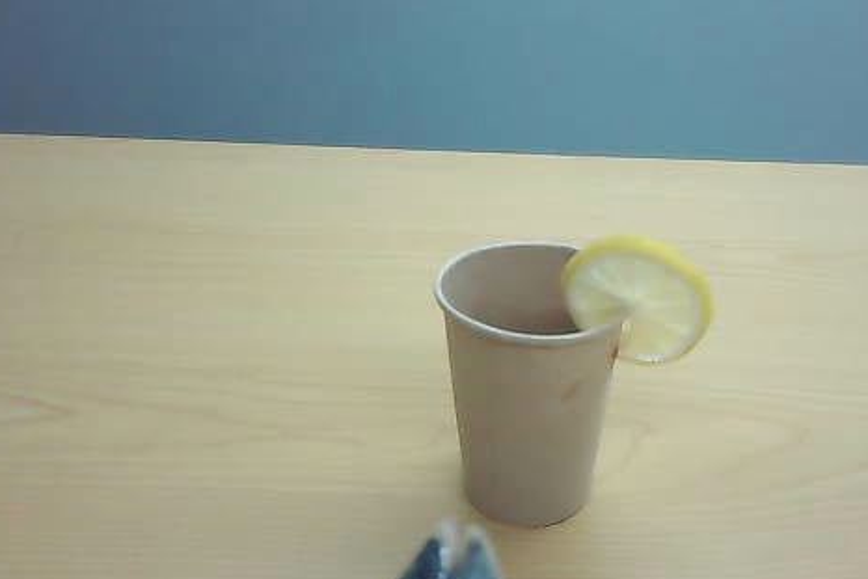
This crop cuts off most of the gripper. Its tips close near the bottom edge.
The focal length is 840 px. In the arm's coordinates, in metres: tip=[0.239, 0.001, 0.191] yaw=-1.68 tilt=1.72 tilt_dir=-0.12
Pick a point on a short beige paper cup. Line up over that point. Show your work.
Short beige paper cup: pixel (531, 393)
Where the gripper would land: below the picture
Gap right in the picture ≈ 0.008 m
Gap up in the picture ≈ 0.178 m
Picture right, in the arm's axes = (cos(yaw), sin(yaw)) = (cos(-1.68), sin(-1.68)) = (-0.109, -0.994)
Picture up, in the arm's axes = (-sin(yaw), cos(yaw)) = (0.994, -0.109)
Move = gap right × picture right + gap up × picture up = 0.008 × (-0.109, -0.994) + 0.178 × (0.994, -0.109) = (0.176, -0.027) m
Goal = tip + move = (0.239, 0.001) + (0.176, -0.027) = (0.415, -0.026) m
Length of the move = √(0.176² + (-0.027)²) = 0.178 m
Already lined up (within 0.02 m)? 0.178 ≥ 0.02, so no
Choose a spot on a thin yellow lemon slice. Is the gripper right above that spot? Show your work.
Thin yellow lemon slice: pixel (637, 298)
Where the gripper would land: below the picture
Gap right in the picture ≈ 0.045 m
Gap up in the picture ≈ 0.190 m
Picture right, in the arm's axes = (cos(yaw), sin(yaw)) = (cos(-1.68), sin(-1.68)) = (-0.109, -0.994)
Picture up, in the arm's axes = (-sin(yaw), cos(yaw)) = (0.994, -0.109)
Move = gap right × picture right + gap up × picture up = 0.045 × (-0.109, -0.994) + 0.190 × (0.994, -0.109) = (0.184, -0.065) m
Goal = tip + move = (0.239, 0.001) + (0.184, -0.065) = (0.423, -0.064) m
Length of the move = √(0.184² + (-0.065)²) = 0.195 m
Lined up (within 0.02 m)? 0.195 ≥ 0.02, so no
